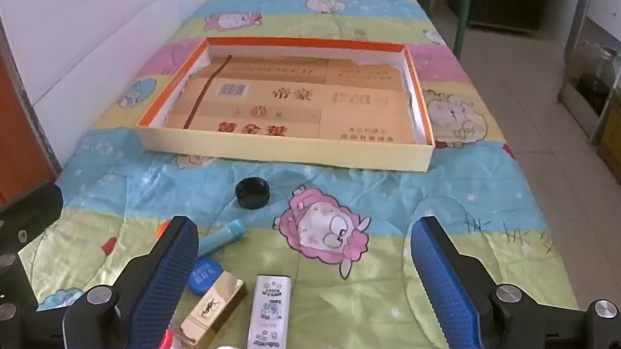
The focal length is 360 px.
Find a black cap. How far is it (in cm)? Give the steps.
Position in the image: (253, 192)
Edge pixels: (234, 193), (270, 193)
Size in pixels = 270 - 234 = 36 px
Real size ≈ 3.2 cm
Distance = focal length * real size / size in pixels = 360 * 3.2 / 36 = 32.0 cm
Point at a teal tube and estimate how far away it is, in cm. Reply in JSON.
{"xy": [221, 236], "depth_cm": 26.1}
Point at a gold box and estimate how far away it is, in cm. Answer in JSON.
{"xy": [213, 308], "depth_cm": 21.3}
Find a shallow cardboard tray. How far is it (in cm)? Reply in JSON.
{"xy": [285, 150], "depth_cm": 33.6}
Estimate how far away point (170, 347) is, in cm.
18.7
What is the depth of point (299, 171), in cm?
33.6
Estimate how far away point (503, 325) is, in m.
0.06
